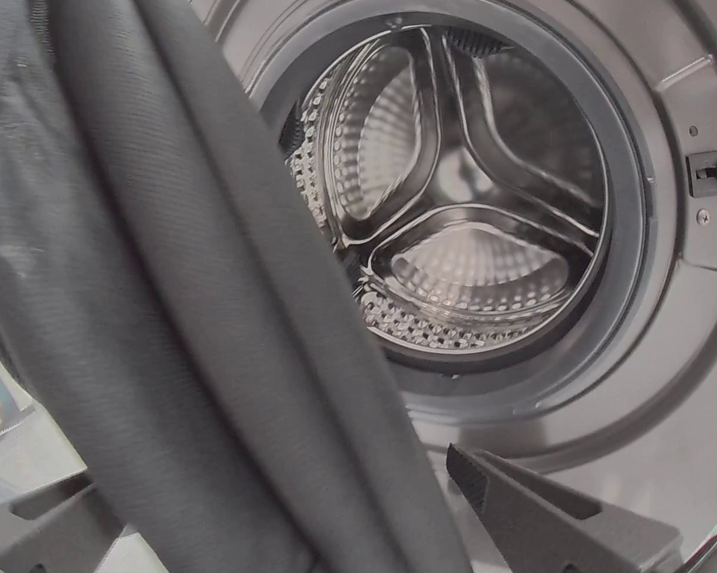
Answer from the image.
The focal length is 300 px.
Judging by eye, the spot at pixel (x=435, y=380) is 28 centimetres from the camera.
Looking through the camera, the spot at pixel (x=469, y=299) is about 50 centimetres away.
Looking through the camera, the spot at pixel (x=436, y=247) is about 51 centimetres away.
Between the spot at pixel (x=551, y=292) and the spot at pixel (x=474, y=398), the object deeper in the scene is the spot at pixel (x=551, y=292).
In this image, the depth of the spot at pixel (x=415, y=38) is roughly 37 centimetres.
The spot at pixel (x=435, y=380) and the spot at pixel (x=469, y=299) sit about 26 centimetres from each other.
The spot at pixel (x=426, y=209) sits 49 centimetres from the camera.
